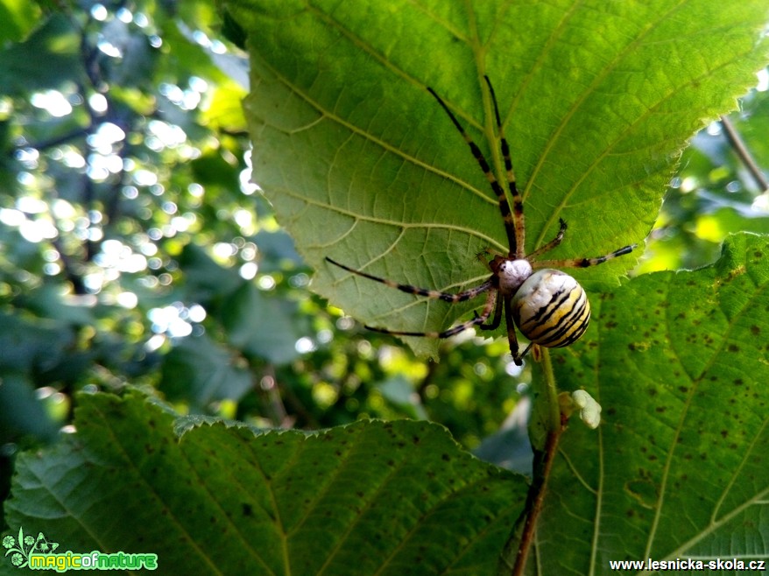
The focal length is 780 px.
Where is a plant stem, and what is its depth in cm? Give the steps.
Pixel: (539, 479)
Opposite edges: (514, 575), (549, 354)
Apparent size = √((549 − 514)² + (575 − 354)²) = 224 px
Actual size ≈ 3.2 cm
Depth = focal length × actual size / apparent size = 780 × 3.2 / 224 = 11.1 cm
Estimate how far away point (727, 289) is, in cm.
10.6
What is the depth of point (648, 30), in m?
0.099
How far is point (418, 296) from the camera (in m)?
0.119
